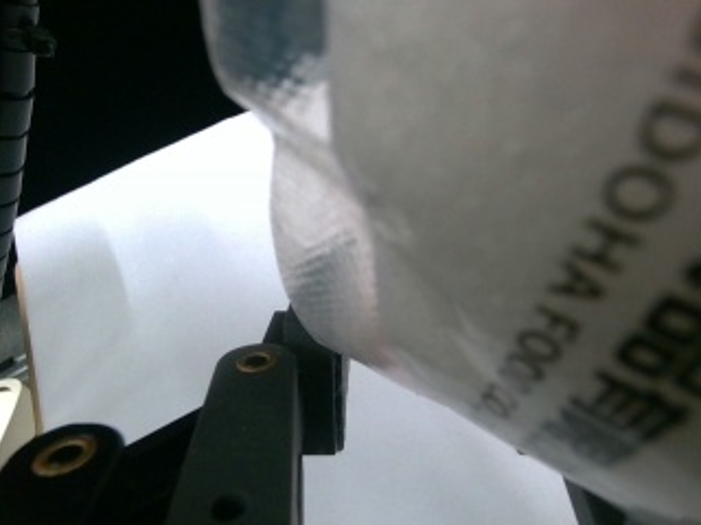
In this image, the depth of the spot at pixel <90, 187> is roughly 37.8 cm.
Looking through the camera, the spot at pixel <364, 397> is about 22.1 cm away.
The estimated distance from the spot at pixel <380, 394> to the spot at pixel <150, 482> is 16.0 cm.
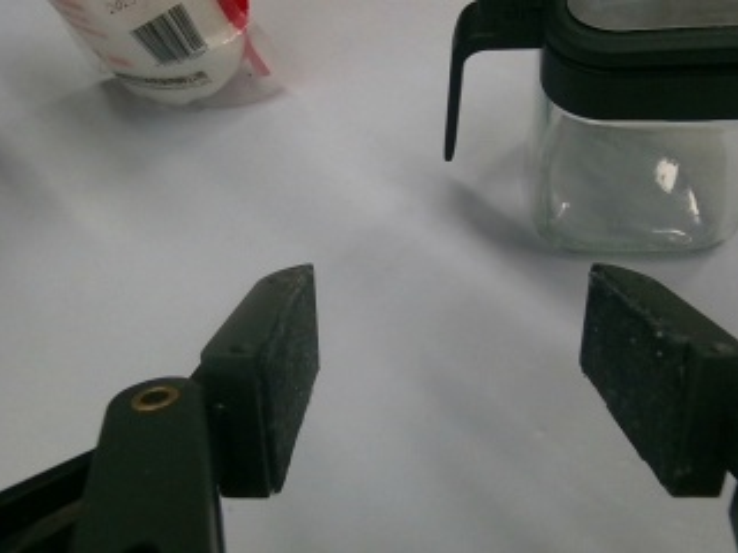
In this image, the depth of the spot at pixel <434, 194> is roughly 20.9 cm.
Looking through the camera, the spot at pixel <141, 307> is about 21.2 cm away.
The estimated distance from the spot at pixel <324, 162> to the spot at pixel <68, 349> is 13.0 cm.
